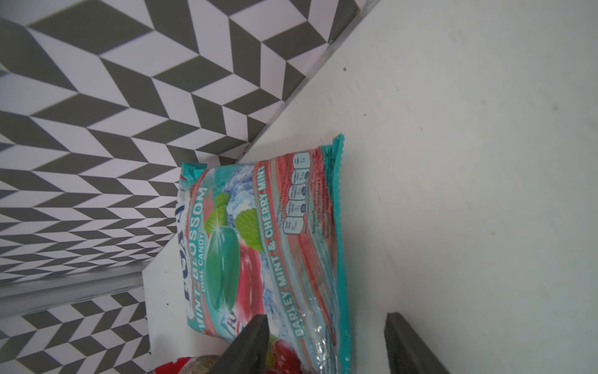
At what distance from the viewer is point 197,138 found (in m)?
0.174

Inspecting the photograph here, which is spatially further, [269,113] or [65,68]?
[269,113]

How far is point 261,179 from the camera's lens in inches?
5.18

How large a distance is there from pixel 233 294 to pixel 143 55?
0.131 m

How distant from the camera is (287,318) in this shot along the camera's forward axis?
0.106 metres

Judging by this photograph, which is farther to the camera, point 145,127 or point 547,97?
point 145,127

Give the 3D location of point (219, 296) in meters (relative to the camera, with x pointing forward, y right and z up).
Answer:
(0.130, -0.059, -0.057)

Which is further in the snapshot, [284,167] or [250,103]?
[250,103]

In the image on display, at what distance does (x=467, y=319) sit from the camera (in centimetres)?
8.1

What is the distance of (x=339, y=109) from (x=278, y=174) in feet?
0.169

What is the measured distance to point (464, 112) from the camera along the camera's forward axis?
85 mm

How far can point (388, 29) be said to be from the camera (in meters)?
0.107

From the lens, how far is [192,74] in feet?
0.422

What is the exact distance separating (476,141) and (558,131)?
0.021 m

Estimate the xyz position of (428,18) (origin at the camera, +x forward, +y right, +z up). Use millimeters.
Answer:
(95, 51, 77)

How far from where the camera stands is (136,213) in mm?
242

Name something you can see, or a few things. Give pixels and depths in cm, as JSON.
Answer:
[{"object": "glossy teal bag", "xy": [275, 259], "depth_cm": 11.2}]

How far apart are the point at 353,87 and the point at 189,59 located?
0.316 feet
